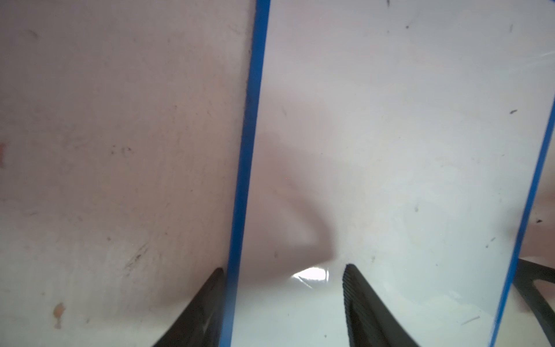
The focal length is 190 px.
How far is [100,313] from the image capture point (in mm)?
82

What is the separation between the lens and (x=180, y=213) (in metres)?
0.084

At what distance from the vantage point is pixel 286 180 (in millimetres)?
92

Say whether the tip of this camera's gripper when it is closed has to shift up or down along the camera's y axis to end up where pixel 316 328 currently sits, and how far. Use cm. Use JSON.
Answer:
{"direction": "down", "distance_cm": 3.4}

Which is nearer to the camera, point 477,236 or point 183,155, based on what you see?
point 183,155

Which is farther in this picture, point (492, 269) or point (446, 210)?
point (492, 269)

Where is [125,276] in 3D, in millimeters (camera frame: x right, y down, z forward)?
(-65, 42, 82)

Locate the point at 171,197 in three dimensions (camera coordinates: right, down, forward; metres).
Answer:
(-0.045, 0.010, 0.082)

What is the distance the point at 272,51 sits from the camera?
0.082m

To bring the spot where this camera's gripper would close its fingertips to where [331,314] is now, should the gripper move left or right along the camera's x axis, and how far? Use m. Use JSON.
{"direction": "right", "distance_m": 0.031}

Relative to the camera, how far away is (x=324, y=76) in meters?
0.088

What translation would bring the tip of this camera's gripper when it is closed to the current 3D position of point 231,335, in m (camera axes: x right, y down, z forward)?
(-0.023, 0.028, 0.003)

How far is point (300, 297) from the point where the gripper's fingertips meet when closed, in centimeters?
2.1

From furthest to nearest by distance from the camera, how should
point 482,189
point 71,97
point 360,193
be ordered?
point 482,189, point 360,193, point 71,97

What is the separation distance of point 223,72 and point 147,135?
0.038 m

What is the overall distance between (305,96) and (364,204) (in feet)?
0.199

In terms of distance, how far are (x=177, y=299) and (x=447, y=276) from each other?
0.163 m

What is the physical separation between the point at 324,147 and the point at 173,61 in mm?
72

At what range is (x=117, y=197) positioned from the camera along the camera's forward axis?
0.078 metres

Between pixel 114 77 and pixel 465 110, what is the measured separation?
0.172 m

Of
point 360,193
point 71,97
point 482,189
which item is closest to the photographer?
point 71,97

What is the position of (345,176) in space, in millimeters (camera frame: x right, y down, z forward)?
(34, 3, 99)

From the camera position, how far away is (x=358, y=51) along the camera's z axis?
90 mm

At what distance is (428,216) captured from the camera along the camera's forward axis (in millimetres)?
115

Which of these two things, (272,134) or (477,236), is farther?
(477,236)

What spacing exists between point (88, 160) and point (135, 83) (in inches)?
1.30

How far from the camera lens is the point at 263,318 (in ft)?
0.333
